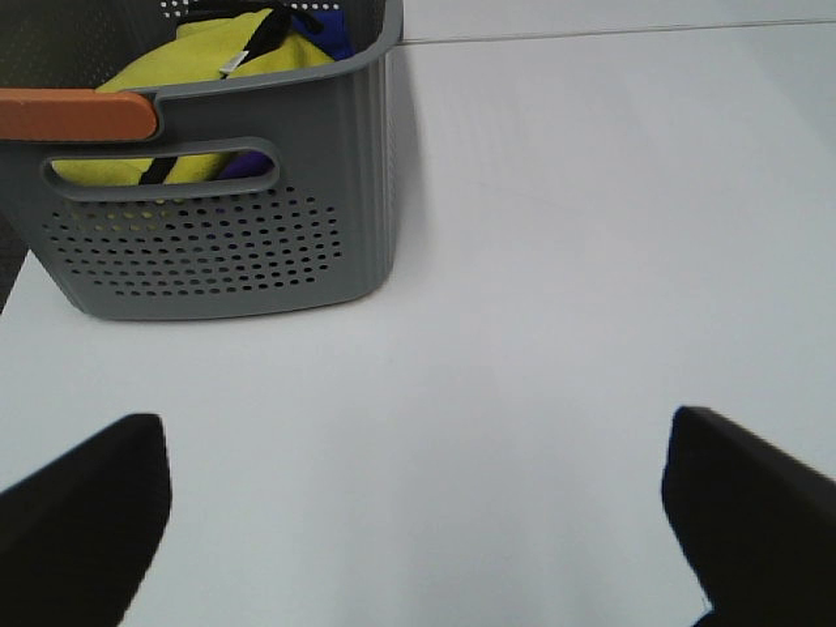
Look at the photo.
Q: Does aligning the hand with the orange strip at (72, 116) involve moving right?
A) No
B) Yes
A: A
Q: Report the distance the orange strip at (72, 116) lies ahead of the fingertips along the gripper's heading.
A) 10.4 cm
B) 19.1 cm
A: B
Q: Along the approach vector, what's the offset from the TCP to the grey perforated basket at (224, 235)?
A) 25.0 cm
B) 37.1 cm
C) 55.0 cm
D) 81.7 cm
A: A
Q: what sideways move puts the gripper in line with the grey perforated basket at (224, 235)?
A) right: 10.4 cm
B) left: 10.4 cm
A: B
